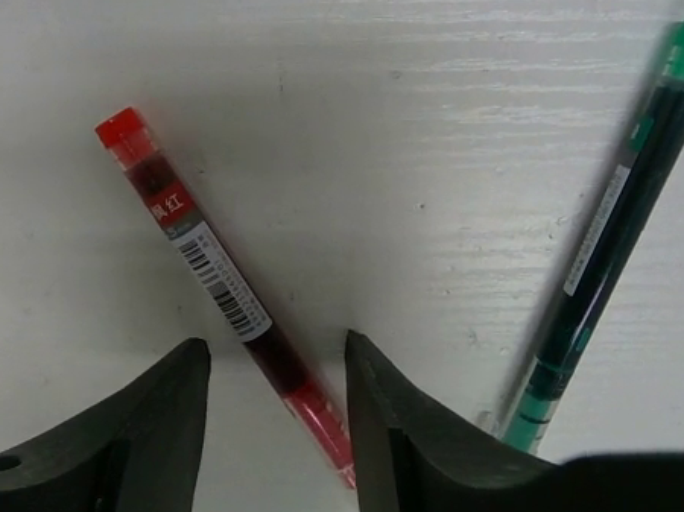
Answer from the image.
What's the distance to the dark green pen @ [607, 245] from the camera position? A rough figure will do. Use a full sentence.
From the lens, the dark green pen @ [607, 245] is about 13 centimetres away.

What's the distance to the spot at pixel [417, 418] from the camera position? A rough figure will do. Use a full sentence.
From the lens, the spot at pixel [417, 418] is about 9 centimetres away.

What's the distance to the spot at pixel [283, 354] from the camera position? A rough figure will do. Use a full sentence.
From the lens, the spot at pixel [283, 354] is about 14 centimetres away.

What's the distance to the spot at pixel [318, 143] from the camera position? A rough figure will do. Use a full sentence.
From the lens, the spot at pixel [318, 143] is about 13 centimetres away.

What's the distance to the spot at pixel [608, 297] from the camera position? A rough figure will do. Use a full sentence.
From the lens, the spot at pixel [608, 297] is about 14 centimetres away.

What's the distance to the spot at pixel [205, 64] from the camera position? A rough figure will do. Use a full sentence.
From the lens, the spot at pixel [205, 64] is about 12 centimetres away.

